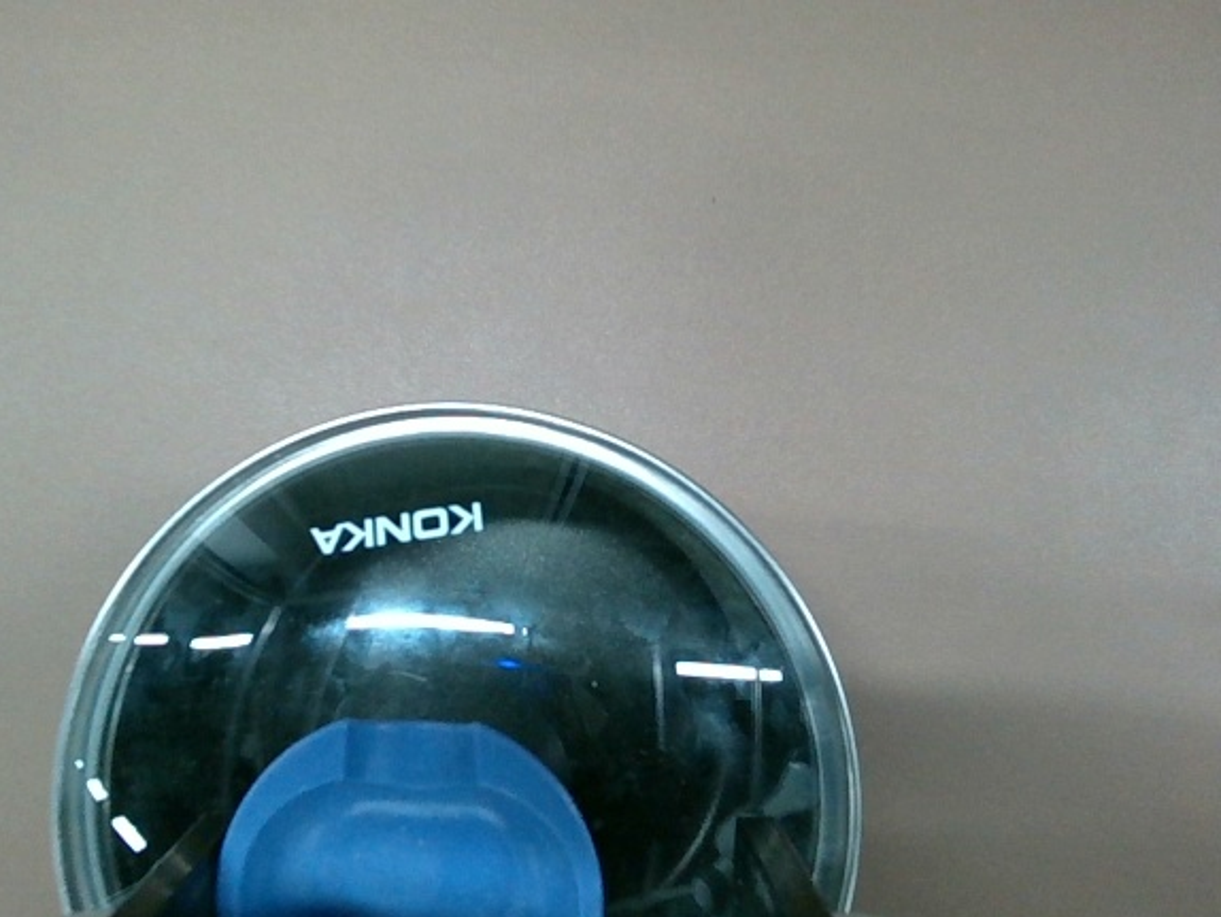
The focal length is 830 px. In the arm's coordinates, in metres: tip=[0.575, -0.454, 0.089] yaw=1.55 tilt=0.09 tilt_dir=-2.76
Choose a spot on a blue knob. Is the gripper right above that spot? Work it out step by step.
Blue knob: at (409, 873)
Going straight down, the gripper lands at: (495, 831)
Offset right in the picture ~ -0.009 m
Offset up in the picture ~ 0.008 m, ignoring height (the point only appears below the landing spot because of the viewpoint)
Picture right, in the arm's axes = (cos(yaw), sin(yaw)) = (cos(1.55), sin(1.55)) = (0.021, 1.000)
Picture up, in the arm's axes = (-sin(yaw), cos(yaw)) = (-1.000, 0.021)
Move = offset right * picture right + offset up * picture up = -0.009 * (0.021, 1.000) + 0.008 * (-1.000, 0.021) = (-0.008, -0.009) m
Target = tip + move = (0.575, -0.454) + (-0.008, -0.009) = (0.567, -0.463) m
Length of the move = sqrt((-0.008)**2 + (-0.009)**2) = 0.012 m
Lined up (within 0.02 m)? 0.012 < 0.02, so yes
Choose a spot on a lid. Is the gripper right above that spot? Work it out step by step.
Lid: at (505, 569)
Going straight down, the gripper lands at: (495, 831)
Offset right in the picture ~ 0.001 m
Offset up in the picture ~ 0.051 m
Picture right, in the arm's axes = (cos(yaw), sin(yaw)) = (cos(1.55), sin(1.55)) = (0.021, 1.000)
Picture up, in the arm's axes = (-sin(yaw), cos(yaw)) = (-1.000, 0.021)
Move = offset right * picture right + offset up * picture up = 0.001 * (0.021, 1.000) + 0.051 * (-1.000, 0.021) = (-0.051, 0.002) m
Target = tip + move = (0.575, -0.454) + (-0.051, 0.002) = (0.524, -0.452) m
Length of the move = sqrt((-0.051)**2 + 0.002**2) = 0.051 m
Lined up (within 0.02 m)? 0.051 >= 0.02, so no
